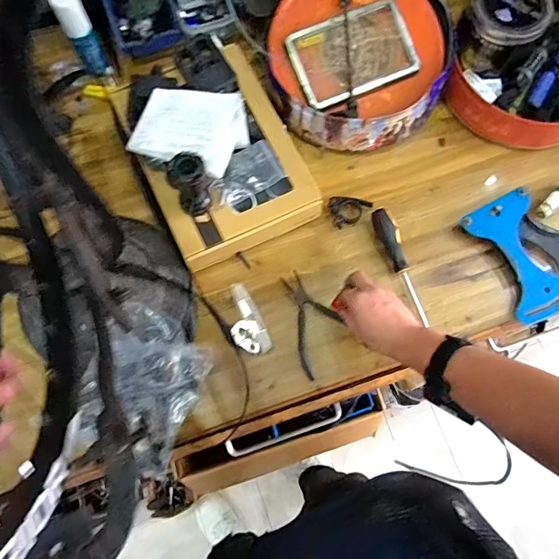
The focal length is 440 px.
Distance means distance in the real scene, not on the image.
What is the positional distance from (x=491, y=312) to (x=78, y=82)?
0.786 meters

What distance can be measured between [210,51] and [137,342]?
466mm

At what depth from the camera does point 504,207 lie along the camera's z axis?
0.692 meters

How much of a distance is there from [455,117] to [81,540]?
0.772m

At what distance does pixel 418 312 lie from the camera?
665 mm

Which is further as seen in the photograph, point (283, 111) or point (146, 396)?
point (283, 111)

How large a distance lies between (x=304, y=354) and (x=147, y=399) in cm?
23.1

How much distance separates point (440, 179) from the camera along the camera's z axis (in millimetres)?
730

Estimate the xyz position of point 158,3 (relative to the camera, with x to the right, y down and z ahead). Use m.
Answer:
(-0.201, -0.455, 0.759)

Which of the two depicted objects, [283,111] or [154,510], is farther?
[154,510]

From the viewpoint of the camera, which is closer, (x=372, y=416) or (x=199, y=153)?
(x=199, y=153)

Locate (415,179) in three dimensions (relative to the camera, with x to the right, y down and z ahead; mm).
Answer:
(224, -162, 737)

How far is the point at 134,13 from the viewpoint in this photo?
0.762 meters

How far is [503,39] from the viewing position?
699 mm

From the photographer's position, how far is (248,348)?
63.9 cm

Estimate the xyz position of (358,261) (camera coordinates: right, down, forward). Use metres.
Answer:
(0.125, -0.026, 0.695)

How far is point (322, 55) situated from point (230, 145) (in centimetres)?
22.2

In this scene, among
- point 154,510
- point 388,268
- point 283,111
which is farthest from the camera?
point 154,510

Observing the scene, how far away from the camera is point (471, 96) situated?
0.722 meters

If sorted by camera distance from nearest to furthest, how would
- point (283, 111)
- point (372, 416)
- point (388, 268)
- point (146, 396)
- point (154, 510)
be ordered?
point (146, 396) < point (388, 268) < point (283, 111) < point (372, 416) < point (154, 510)

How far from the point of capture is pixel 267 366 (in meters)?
0.639

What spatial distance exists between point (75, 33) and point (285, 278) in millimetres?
516

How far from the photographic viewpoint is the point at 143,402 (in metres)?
0.581
